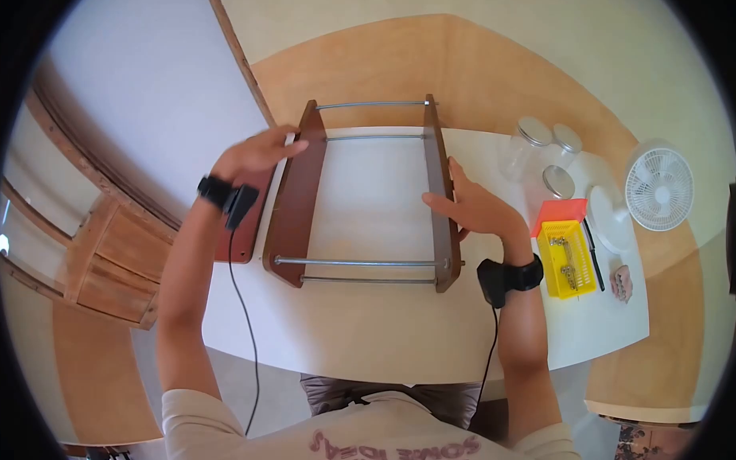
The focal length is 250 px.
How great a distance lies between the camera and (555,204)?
1.273ft

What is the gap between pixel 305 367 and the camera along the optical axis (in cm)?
40.6

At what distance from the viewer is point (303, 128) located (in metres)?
0.45

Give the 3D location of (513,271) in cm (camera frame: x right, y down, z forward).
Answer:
(18.7, 5.2, 27.2)

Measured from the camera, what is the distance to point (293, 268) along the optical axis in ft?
1.49

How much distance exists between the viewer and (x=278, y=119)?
1036 millimetres

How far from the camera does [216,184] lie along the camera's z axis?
0.28 metres

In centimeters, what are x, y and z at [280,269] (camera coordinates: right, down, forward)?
(-16.4, 7.2, 43.5)

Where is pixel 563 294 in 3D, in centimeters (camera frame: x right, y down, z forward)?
(39.7, 12.8, 36.9)

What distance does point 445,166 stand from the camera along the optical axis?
1.207 feet

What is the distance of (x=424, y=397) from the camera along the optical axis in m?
0.49

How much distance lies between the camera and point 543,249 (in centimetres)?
40.2
